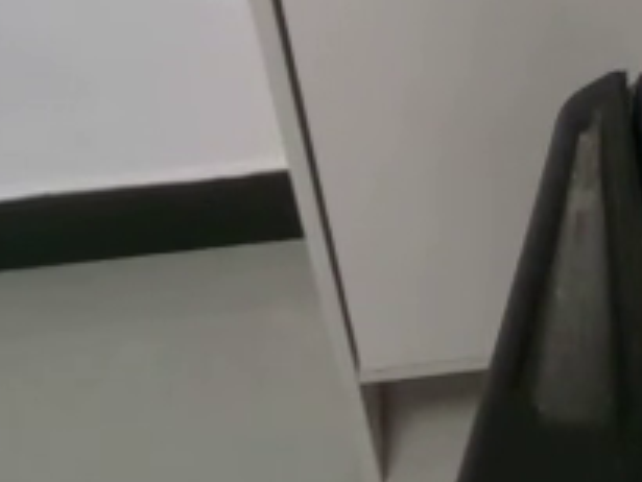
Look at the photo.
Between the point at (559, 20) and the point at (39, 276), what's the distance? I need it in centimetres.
63.6 centimetres.

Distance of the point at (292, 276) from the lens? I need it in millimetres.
980 millimetres.

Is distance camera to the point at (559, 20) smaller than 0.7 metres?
Yes.

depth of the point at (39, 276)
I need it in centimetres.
101.3 centimetres.

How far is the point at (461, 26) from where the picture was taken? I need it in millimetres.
525 millimetres.

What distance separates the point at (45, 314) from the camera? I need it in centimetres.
99.0 centimetres.

